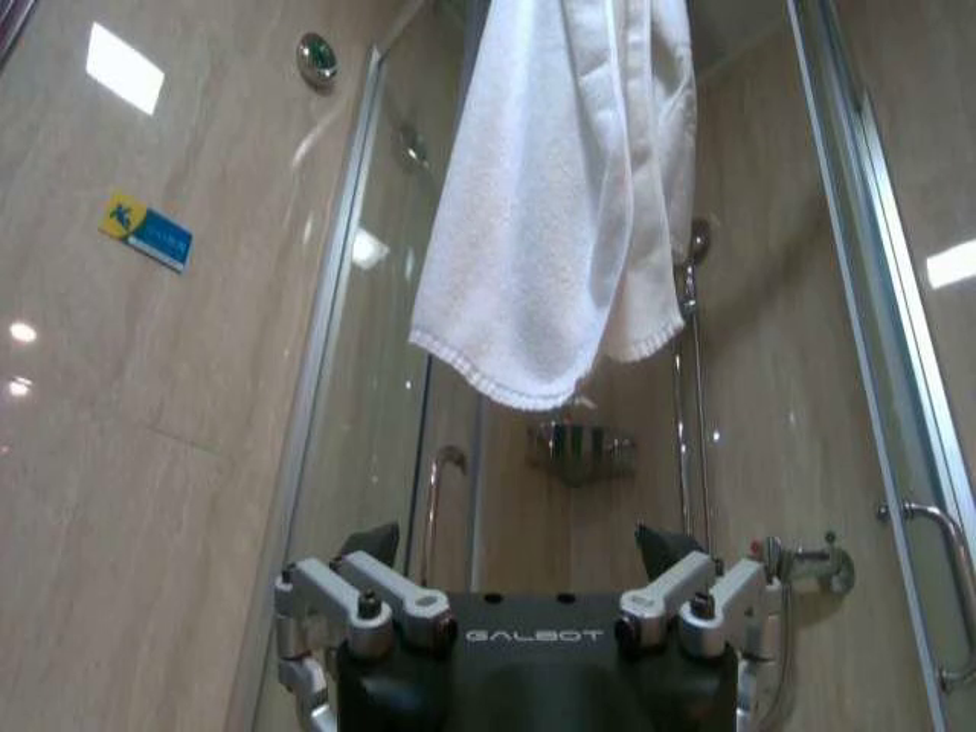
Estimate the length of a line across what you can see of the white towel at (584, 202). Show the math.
Real size ≈ 31.4 cm
Endpoints: (445, 190), (688, 212)
Apparent size = √((688 - 445)² + (212 - 190)²) = 244 px
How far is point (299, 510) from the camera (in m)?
0.87
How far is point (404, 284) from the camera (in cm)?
114.3
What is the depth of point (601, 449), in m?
1.47
